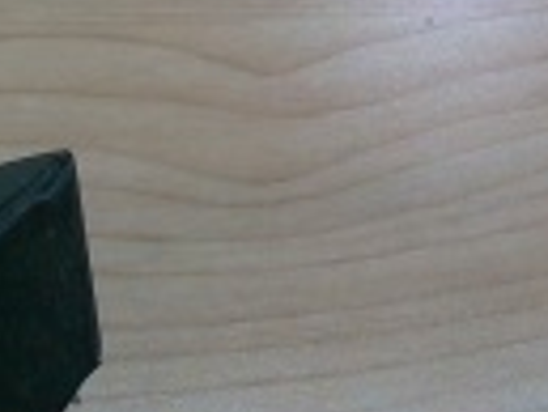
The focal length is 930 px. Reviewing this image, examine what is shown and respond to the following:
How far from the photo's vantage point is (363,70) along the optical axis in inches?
6.51

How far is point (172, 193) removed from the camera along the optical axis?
0.149 metres

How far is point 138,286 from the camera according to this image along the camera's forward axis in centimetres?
13.8

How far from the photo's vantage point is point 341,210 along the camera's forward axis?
5.73 inches

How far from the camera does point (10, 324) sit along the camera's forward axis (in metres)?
0.082

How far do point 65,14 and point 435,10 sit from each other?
0.222ft

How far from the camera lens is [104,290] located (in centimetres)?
13.8

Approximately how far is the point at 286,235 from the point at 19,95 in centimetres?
5.3

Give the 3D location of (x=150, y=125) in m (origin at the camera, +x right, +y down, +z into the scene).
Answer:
(-0.019, -0.013, 0.158)

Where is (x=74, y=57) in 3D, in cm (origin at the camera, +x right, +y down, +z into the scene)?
(-3.3, -2.6, 16.8)

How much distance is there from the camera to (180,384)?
0.421 feet

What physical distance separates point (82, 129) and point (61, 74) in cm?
1.4

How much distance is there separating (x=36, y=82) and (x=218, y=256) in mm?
48

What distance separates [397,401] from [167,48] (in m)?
0.078

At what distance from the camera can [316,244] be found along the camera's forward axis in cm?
14.2

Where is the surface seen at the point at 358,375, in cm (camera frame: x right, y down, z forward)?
(1.2, 2.3, 12.8)

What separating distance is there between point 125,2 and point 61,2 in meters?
0.011

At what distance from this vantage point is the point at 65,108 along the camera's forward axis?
16.0cm
